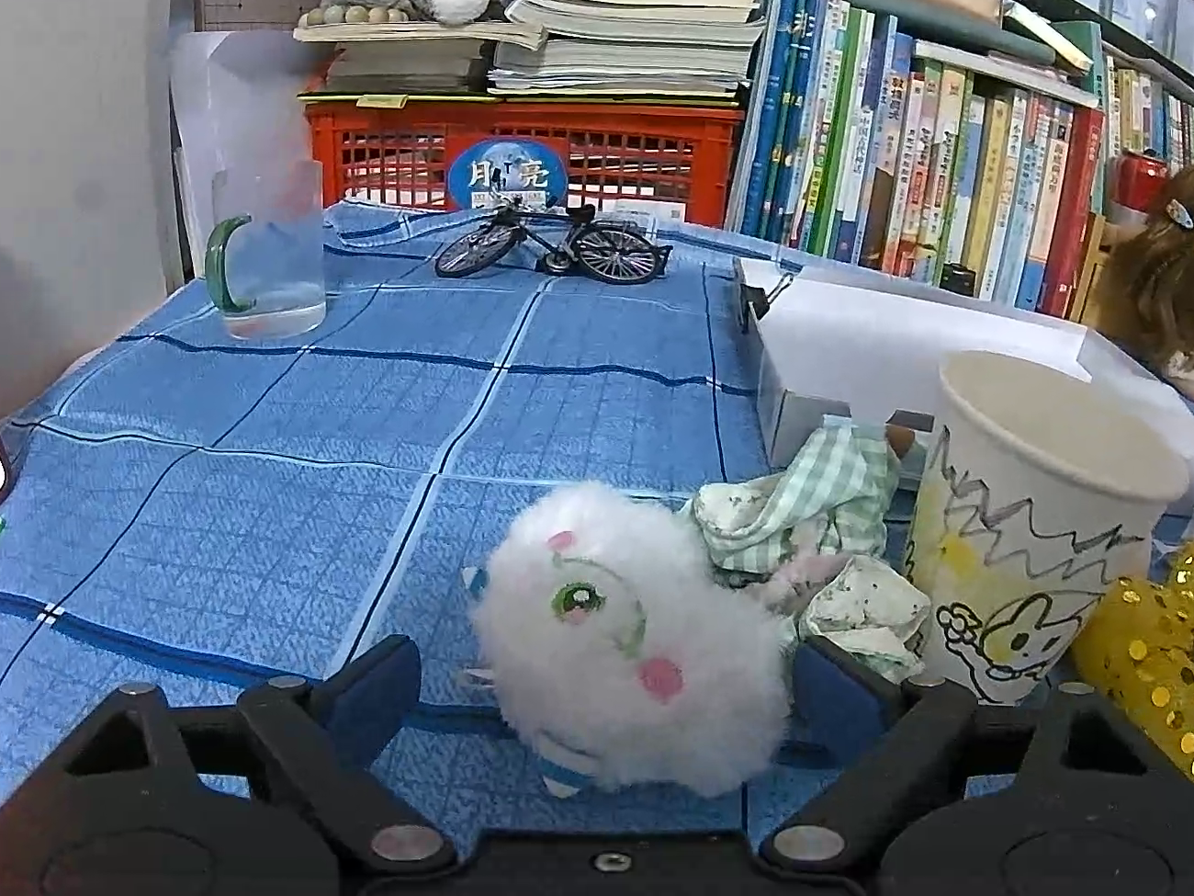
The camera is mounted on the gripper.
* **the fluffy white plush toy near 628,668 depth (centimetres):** 14.0
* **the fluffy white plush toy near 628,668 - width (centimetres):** 7.0
